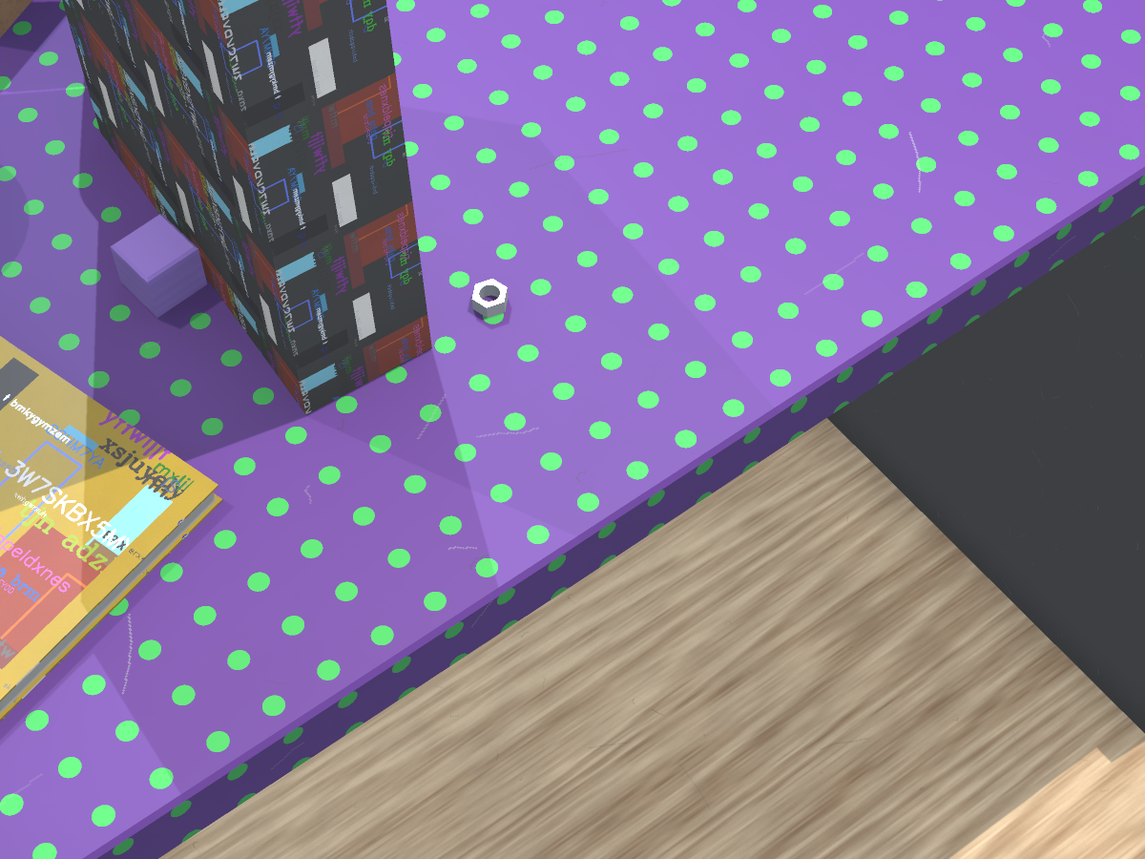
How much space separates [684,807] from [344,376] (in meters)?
0.707

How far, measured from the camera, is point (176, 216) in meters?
0.935

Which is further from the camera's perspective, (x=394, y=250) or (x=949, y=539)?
(x=949, y=539)

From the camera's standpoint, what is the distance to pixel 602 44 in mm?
1012

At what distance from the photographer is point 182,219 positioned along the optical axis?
36.54 inches

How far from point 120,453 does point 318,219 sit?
0.426 feet

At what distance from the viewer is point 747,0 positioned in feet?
3.360

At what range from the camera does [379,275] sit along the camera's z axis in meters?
0.867

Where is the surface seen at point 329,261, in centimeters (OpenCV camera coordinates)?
(-8.7, -6.0, 84.5)

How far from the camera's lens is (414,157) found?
978 mm

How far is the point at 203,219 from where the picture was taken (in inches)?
35.22

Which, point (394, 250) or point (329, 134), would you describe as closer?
point (329, 134)

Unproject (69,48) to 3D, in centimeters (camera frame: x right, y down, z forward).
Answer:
(-21.8, -16.5, 102.0)

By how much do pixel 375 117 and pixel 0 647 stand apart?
0.232m

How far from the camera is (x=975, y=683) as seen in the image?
1.581m

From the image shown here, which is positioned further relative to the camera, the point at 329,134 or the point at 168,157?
the point at 168,157

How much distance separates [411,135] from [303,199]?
0.593 ft

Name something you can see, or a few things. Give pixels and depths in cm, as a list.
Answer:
- nut (489, 290): 93.3 cm
